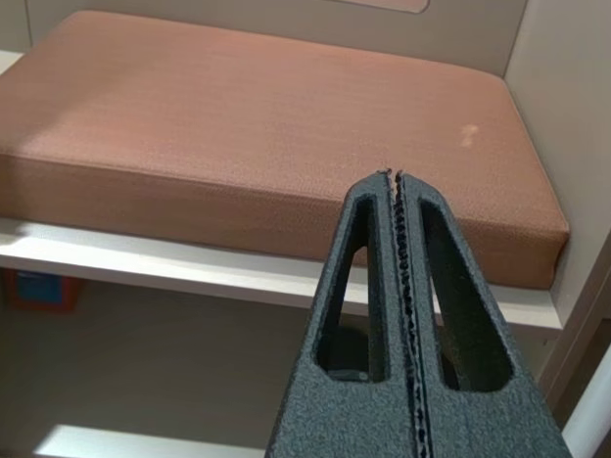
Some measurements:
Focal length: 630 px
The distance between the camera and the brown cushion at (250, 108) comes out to 30.9 inches.
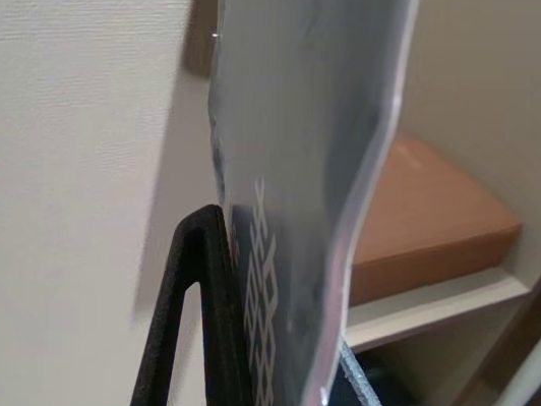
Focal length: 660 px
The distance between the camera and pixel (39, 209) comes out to 12.7 inches.
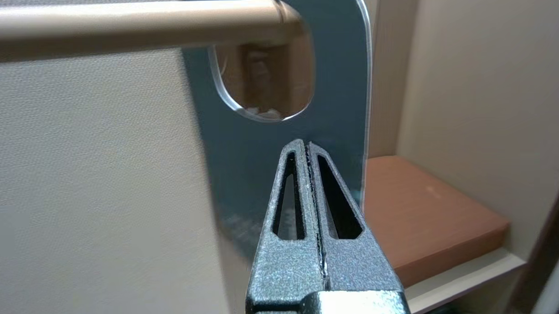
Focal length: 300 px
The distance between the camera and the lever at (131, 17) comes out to 3.8 inches.
